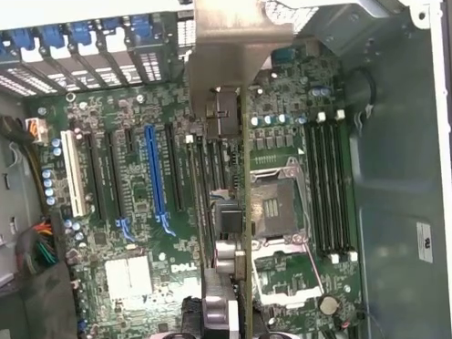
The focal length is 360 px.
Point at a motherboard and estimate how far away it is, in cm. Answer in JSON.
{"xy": [129, 161], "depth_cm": 36.9}
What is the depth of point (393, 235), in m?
0.317
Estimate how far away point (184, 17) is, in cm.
23.7
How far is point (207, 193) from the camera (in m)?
0.374
